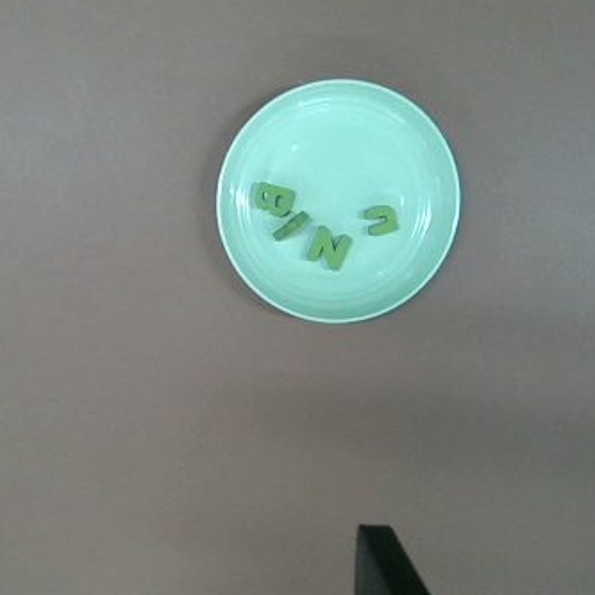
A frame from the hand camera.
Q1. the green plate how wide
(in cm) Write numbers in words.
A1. twenty centimetres

